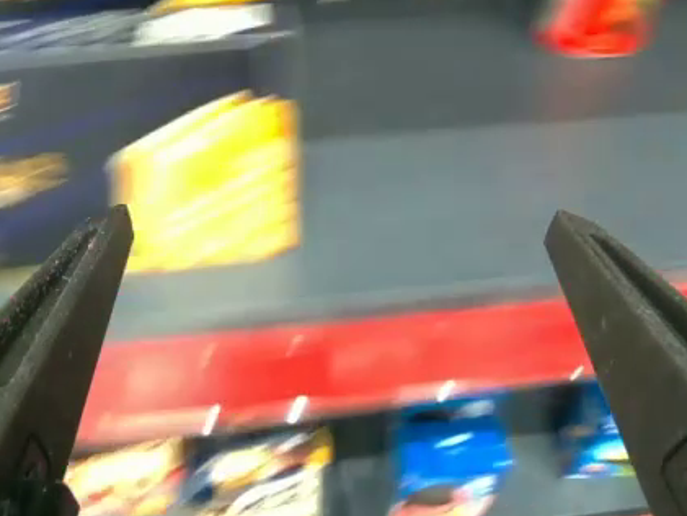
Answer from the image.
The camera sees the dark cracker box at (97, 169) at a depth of 200 mm.
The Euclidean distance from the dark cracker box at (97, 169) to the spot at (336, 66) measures 212 mm.
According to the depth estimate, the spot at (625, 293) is 101 mm from the camera.
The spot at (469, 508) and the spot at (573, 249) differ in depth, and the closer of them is the spot at (573, 249).
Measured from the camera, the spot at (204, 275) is 243 mm away.
